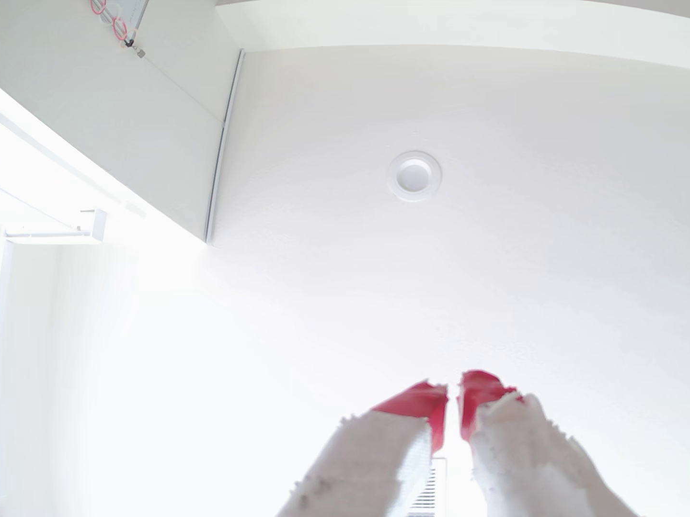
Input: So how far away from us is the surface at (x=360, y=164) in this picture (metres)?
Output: Around 0.641 metres
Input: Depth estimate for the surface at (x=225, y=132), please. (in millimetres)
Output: Around 693 millimetres
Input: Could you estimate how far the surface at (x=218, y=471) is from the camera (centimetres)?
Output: Around 59.9 centimetres
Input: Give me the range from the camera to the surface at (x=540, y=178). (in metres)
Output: Around 0.593 metres
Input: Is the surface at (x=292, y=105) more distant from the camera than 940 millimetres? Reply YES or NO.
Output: NO
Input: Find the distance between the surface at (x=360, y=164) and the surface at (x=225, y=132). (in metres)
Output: Around 0.180 metres
